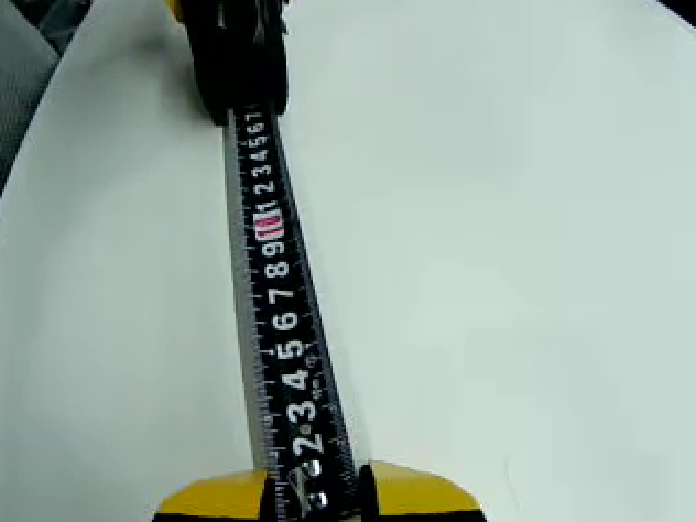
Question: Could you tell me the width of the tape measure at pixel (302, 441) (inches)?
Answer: 1.0 inches.

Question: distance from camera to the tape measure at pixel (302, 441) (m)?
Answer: 0.125 metres.

